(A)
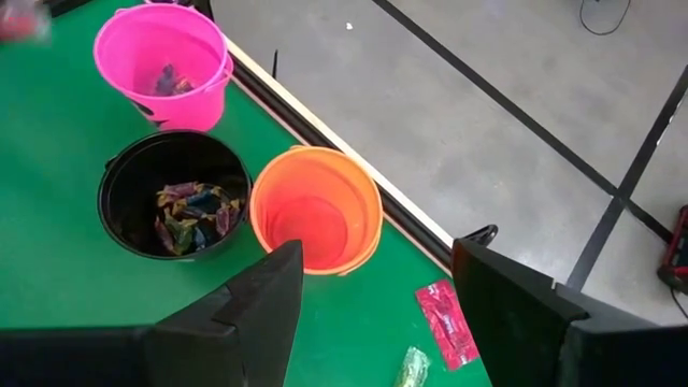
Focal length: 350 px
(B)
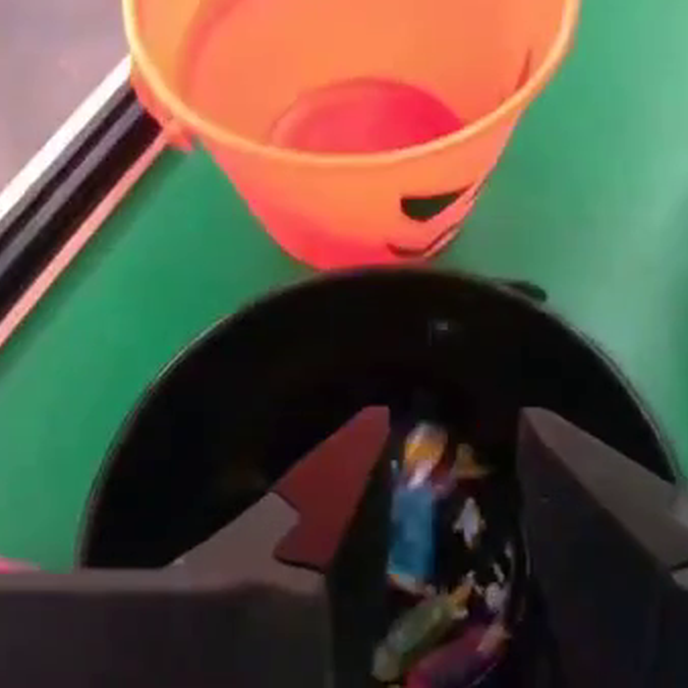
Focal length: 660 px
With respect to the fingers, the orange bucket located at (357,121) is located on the left.
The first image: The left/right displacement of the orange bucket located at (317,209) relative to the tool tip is 5.7 centimeters left.
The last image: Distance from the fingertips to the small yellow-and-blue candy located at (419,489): 15.4 centimeters.
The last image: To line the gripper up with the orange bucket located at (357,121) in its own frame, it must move 4.0 centimeters up.
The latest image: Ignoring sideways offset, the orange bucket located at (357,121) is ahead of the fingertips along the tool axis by 24.0 centimeters.
